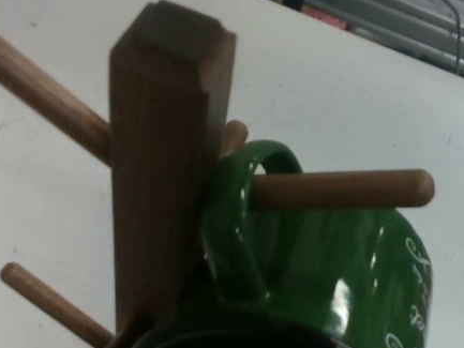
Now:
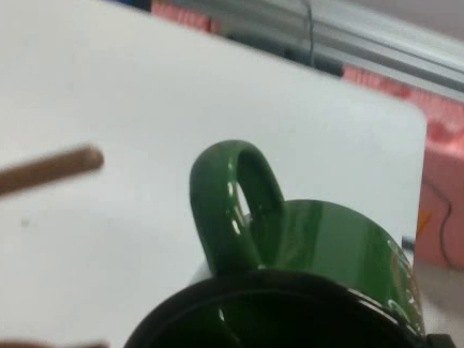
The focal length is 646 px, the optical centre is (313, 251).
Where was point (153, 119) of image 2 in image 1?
[312, 118]
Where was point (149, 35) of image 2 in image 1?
[308, 34]
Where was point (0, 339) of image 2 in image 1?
hidden
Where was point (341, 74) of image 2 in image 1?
out of view
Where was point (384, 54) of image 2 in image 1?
out of view
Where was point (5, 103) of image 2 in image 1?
hidden
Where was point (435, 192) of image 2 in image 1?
out of view
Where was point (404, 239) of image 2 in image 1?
out of view
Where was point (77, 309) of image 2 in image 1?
hidden
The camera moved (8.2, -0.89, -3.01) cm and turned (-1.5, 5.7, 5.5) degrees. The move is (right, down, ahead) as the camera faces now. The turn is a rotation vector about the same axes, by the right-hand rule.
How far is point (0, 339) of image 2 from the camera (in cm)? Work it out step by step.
Same point in image 1: hidden, so can't triangulate
Depth by eye: about 48.0 cm
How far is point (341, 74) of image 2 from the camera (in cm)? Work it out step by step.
Same point in image 1: out of view, so can't triangulate
Depth by eye: about 104.3 cm
